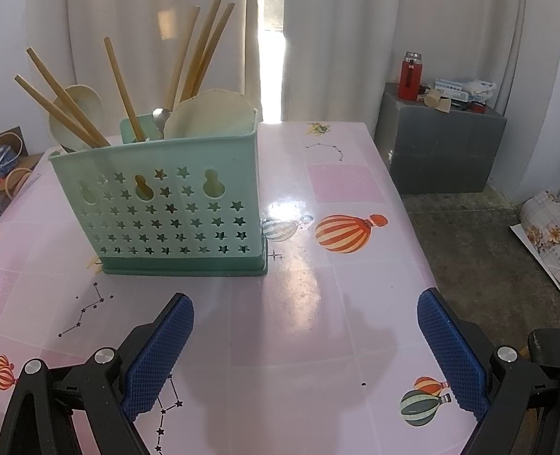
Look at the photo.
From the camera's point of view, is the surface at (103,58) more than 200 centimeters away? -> no
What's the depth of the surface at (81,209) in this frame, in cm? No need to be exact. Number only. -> 22
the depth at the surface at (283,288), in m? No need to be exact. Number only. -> 0.26
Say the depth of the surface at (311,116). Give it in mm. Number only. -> 1151
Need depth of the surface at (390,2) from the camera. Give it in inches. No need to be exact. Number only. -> 30
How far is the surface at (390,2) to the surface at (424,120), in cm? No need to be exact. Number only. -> 47
